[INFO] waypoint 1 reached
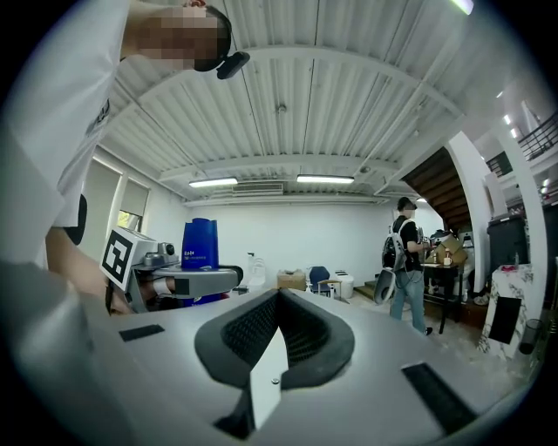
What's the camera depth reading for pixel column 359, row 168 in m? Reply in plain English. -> From where the picture was taken, pixel column 359, row 168 is about 2.07 m away.
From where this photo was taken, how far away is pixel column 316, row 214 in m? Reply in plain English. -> From the viewpoint of this photo, pixel column 316, row 214 is 3.63 m away.
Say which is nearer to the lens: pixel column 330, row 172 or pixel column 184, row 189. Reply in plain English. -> The nearer to the camera, of pixel column 330, row 172 and pixel column 184, row 189, is pixel column 330, row 172.
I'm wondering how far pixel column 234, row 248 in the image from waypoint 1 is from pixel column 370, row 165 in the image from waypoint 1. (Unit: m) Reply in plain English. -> Between pixel column 370, row 165 in the image from waypoint 1 and pixel column 234, row 248 in the image from waypoint 1, the distance is 3.80 m.
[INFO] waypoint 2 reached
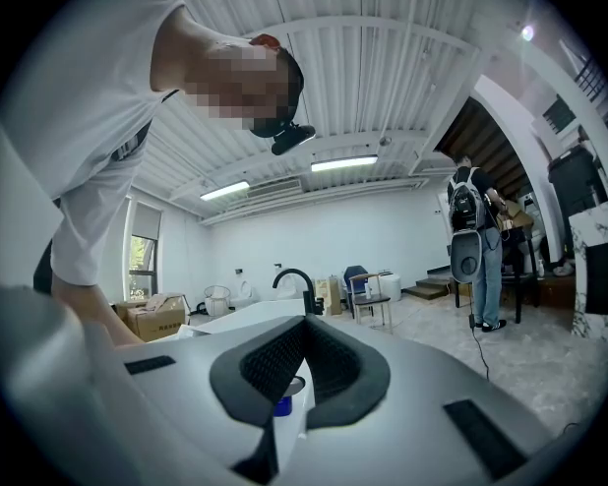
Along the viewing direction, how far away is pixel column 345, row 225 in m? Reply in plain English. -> The image puts pixel column 345, row 225 at a depth of 3.44 m.
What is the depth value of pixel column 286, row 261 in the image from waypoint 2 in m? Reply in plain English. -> In camera coordinates, pixel column 286, row 261 in the image from waypoint 2 has a depth of 3.54 m.
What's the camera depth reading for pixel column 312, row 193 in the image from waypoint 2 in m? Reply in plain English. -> The estimated depth of pixel column 312, row 193 in the image from waypoint 2 from the camera is 3.32 m.
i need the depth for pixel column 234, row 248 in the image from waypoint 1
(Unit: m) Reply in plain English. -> The distance from the camera to pixel column 234, row 248 in the image from waypoint 1 comes out to 3.55 m.
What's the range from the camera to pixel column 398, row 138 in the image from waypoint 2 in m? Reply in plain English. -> The depth of pixel column 398, row 138 in the image from waypoint 2 is 1.88 m.
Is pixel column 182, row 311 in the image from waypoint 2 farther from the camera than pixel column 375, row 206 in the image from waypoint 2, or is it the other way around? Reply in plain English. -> Out of pixel column 182, row 311 in the image from waypoint 2 and pixel column 375, row 206 in the image from waypoint 2, the one further from the camera is pixel column 375, row 206 in the image from waypoint 2.
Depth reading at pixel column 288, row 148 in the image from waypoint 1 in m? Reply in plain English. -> The z-distance from the camera to pixel column 288, row 148 in the image from waypoint 1 is 2.10 m.
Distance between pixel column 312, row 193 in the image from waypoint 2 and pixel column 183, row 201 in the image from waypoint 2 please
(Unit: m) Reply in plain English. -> The vector from pixel column 312, row 193 in the image from waypoint 2 to pixel column 183, row 201 in the image from waypoint 2 has a length of 3.20 m.
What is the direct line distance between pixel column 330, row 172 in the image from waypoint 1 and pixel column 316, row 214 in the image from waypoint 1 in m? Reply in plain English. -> The direct distance between pixel column 330, row 172 in the image from waypoint 1 and pixel column 316, row 214 in the image from waypoint 1 works out to 1.25 m.
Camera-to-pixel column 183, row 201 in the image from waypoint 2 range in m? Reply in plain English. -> Looking through the camera, pixel column 183, row 201 in the image from waypoint 2 is about 3.02 m away.
